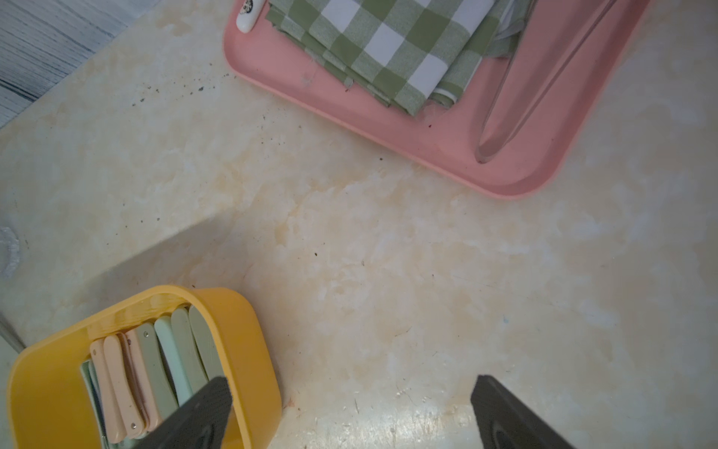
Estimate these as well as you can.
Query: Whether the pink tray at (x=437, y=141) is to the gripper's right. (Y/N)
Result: Y
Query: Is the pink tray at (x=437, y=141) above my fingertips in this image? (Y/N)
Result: Y.
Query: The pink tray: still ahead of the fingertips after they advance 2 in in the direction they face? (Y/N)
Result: Y
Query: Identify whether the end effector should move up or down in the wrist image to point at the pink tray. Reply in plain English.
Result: Move the hand up.
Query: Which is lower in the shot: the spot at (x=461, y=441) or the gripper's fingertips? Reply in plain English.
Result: The spot at (x=461, y=441) is lower in the shot.
